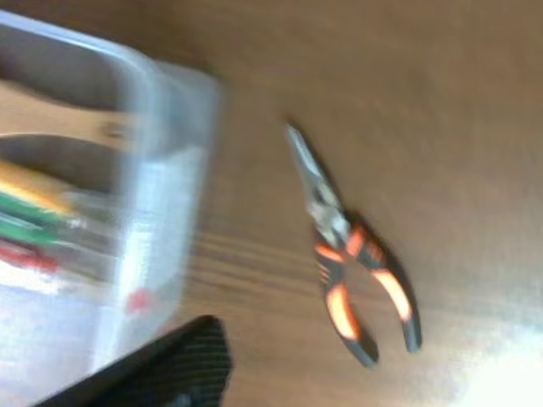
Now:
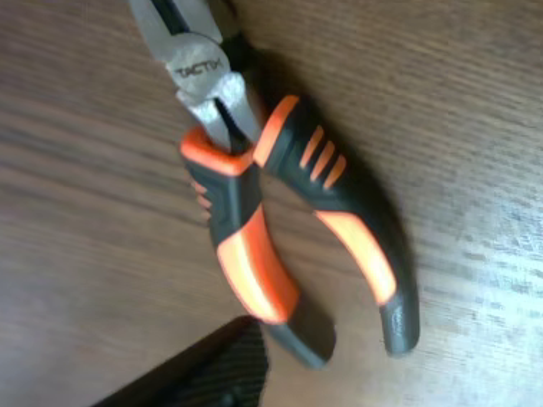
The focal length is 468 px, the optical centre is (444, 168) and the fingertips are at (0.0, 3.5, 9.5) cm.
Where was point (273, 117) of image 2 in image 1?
[355, 233]
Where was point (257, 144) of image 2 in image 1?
[348, 245]
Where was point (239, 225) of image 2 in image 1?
[337, 285]
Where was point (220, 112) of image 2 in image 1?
[333, 233]
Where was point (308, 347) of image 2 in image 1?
[367, 355]
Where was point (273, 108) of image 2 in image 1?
[355, 230]
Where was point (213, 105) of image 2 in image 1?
[330, 230]
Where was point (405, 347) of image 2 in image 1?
[416, 346]
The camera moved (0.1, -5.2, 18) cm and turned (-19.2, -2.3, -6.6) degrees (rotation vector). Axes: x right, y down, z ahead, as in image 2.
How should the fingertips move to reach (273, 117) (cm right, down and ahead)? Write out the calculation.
Same point in image 1: (355, 233)
Lens distortion: small
With the camera's turn undone = (355, 233) rotated by (19.2, 2.3, 6.6) degrees = (376, 65)
Parallax in x = 376 - 273 = 103 px
Pixels from centre = 376 - 444 = -68 px
Depth = (focal length × move right - pixels from centre × move ahead) / parallax = (468 × 0.1 - (-68) × 18) / 103 = (46.8 - (-1224)) / 103 = 1270.8 / 103 = 12.3 cm
Right of the camera = (x - centre x) × depth / focal length = (273 - 444) × 12.3 / 468 = -4.5 cm
Down from the camera = (y - centre y) × depth / focal length = (117 - 168) × 12.3 / 468 = -1.3 cm
Offset = (right, down, depth) - fingertips = (-4.5, -1.3, 12.3) - (0.0, 3.5, 9.5) = (-4.5, -4.8, 2.8) cm
If I closed now, would that point be between the fingertips? no
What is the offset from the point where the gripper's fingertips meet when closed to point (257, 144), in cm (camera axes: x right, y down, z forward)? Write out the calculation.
Same point in image 1: (348, 245)
Lens distortion: small
With the camera's turn undone = (348, 245) rotated by (19.2, 2.3, 6.6) degrees = (368, 76)
Parallax in x = 368 - 257 = 111 px
Pixels from centre = 368 - 444 = -76 px
Depth = (focal length × move right - pixels from centre × move ahead) / parallax = (468 × 0.1 - (-76) × 18) / 111 = (46.8 - (-1368)) / 111 = 1414.8 / 111 = 12.7 cm
Right of the camera = (x - centre x) × depth / focal length = (257 - 444) × 12.7 / 468 = -5.1 cm
Down from the camera = (y - centre y) × depth / focal length = (144 - 168) × 12.7 / 468 = -0.7 cm
Offset = (right, down, depth) - fingertips = (-5.1, -0.7, 12.7) - (0.0, 3.5, 9.5) = (-5.1, -4.2, 3.2) cm
If I closed now, would that point be between the fingertips? no
